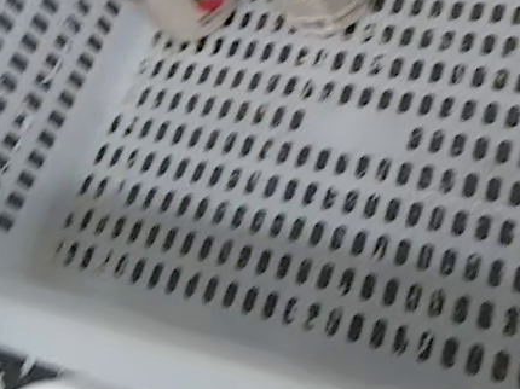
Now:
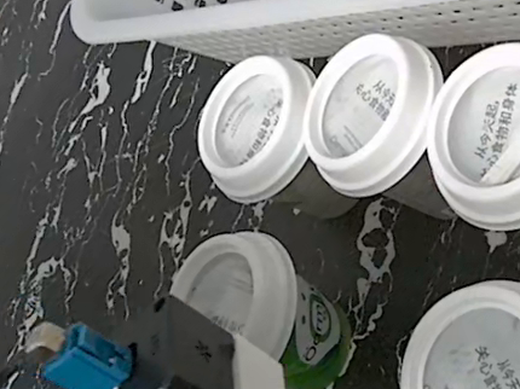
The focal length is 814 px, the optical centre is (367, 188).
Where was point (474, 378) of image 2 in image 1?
out of view
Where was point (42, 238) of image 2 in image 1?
out of view
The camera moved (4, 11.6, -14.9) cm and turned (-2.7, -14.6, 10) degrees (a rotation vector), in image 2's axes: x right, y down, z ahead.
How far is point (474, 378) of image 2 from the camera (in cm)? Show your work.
Match in image 1: out of view, so can't triangulate
Depth by eye ≈ 29.3 cm
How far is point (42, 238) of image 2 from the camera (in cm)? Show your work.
Match in image 1: out of view, so can't triangulate
Depth by eye ≈ 60.9 cm
